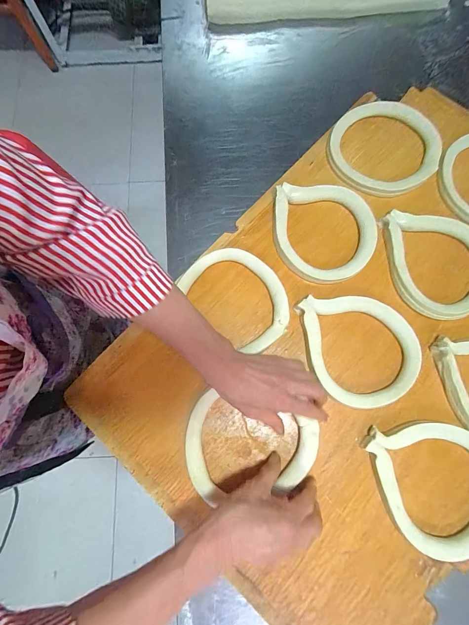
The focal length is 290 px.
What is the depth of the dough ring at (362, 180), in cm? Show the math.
Opposite edges: (327, 148), (442, 148)
Physical size ≈ 18.8 cm
Size in pixels = 442 - 327 = 115 px
Depth = focal length · physical size / size in pixels = 290 · 18.8 / 115 = 47.4 cm
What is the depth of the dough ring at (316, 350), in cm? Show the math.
Opposite edges: (307, 351), (421, 351)
Physical size ≈ 16.1 cm
Size in pixels = 421 - 307 = 114 px
Depth = focal length · physical size / size in pixels = 290 · 16.1 / 114 = 41.0 cm
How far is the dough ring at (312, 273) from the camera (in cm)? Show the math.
Opposite edges: (273, 231), (377, 231)
Physical size ≈ 16.0 cm
Size in pixels = 377 - 273 = 104 px
Depth = focal length · physical size / size in pixels = 290 · 16.0 / 104 = 44.6 cm
